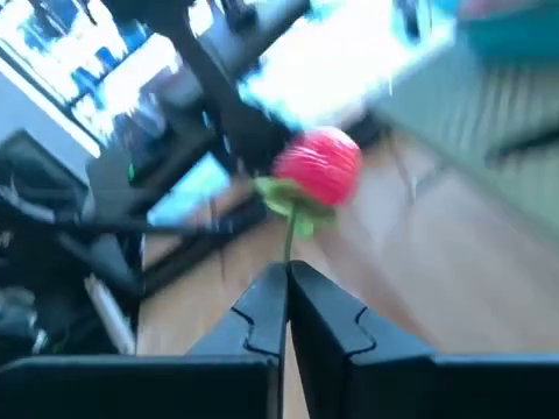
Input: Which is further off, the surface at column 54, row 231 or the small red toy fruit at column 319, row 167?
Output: The surface at column 54, row 231
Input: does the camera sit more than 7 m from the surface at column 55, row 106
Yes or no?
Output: No
